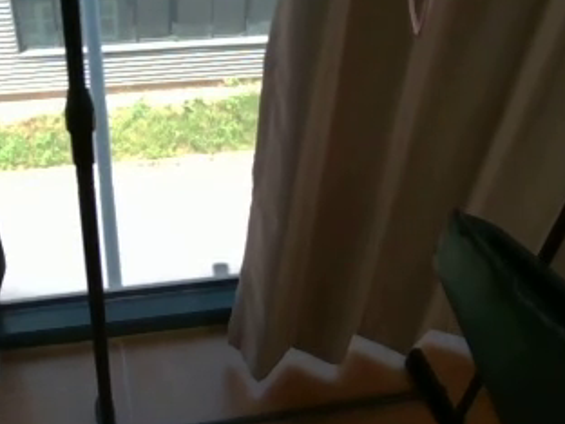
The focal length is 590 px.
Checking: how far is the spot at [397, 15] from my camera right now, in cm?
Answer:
93.2 centimetres.
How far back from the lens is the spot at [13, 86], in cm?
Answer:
106.3 centimetres.
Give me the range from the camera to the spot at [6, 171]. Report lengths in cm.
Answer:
115.4 centimetres.
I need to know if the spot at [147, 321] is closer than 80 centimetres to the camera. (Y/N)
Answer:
N.
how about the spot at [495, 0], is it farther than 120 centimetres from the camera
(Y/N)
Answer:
N.
